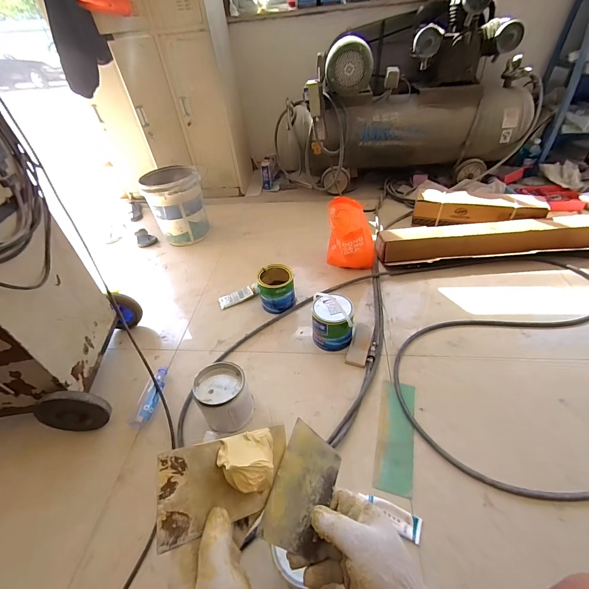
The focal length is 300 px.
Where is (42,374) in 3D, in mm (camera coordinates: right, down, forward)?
(-698, 222, 840)

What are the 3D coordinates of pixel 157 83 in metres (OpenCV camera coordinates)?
(-0.805, -1.236, 1.779)

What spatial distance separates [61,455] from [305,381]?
0.785 metres

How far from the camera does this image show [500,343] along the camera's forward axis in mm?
1097

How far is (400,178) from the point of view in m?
2.115

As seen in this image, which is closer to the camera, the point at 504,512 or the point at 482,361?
the point at 504,512

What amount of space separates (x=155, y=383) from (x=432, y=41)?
6.719 ft

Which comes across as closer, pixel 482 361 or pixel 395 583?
pixel 395 583

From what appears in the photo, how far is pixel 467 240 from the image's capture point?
136.2cm

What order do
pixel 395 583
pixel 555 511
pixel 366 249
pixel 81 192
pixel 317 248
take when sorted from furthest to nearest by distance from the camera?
pixel 81 192
pixel 317 248
pixel 366 249
pixel 555 511
pixel 395 583

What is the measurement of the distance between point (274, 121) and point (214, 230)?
42.35 inches

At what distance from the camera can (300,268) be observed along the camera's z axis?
150.9 cm

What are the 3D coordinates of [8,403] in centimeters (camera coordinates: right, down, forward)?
(-84.4, 32.0, 89.4)

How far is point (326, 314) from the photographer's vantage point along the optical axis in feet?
3.474

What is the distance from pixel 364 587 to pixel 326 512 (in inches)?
2.81

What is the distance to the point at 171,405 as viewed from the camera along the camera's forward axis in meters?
0.994

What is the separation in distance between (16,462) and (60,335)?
426mm

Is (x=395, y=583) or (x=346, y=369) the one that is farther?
(x=346, y=369)

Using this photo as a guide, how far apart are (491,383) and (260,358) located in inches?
32.31

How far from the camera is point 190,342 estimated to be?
1232mm

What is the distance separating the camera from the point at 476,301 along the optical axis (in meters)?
1.265

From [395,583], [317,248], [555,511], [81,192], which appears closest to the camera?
[395,583]

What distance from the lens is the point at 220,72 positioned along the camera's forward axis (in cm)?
175.2
